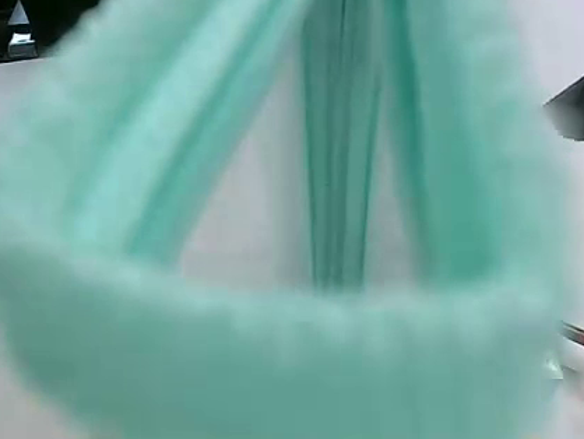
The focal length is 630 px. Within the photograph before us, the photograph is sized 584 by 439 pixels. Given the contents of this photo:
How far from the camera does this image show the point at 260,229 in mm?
330

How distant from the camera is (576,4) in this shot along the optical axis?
0.49 m

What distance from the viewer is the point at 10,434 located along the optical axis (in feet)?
0.81

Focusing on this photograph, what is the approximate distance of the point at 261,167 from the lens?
0.36m

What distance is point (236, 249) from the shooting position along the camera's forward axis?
32.3 cm

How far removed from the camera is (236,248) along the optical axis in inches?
12.75

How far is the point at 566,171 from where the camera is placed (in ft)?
1.16

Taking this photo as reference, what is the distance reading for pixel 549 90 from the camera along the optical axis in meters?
0.41
